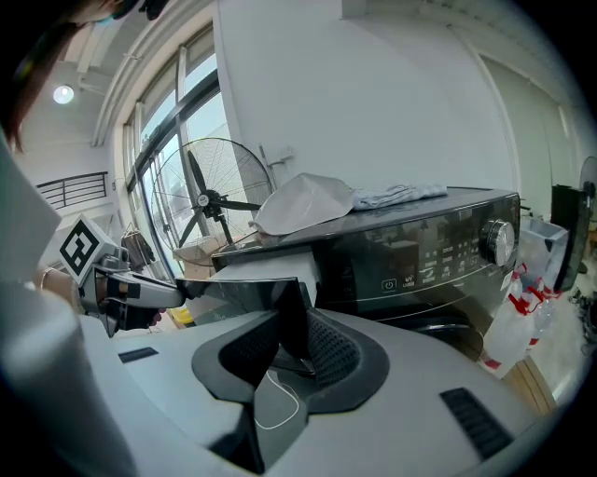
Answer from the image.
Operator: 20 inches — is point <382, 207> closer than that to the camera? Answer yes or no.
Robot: yes
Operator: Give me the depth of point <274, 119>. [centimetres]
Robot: 75.2
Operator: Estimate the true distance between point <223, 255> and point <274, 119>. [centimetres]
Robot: 96.3
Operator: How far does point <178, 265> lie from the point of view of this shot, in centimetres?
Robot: 188.1
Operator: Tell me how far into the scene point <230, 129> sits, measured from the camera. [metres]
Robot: 0.828
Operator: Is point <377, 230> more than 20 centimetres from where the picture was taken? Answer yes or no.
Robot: no
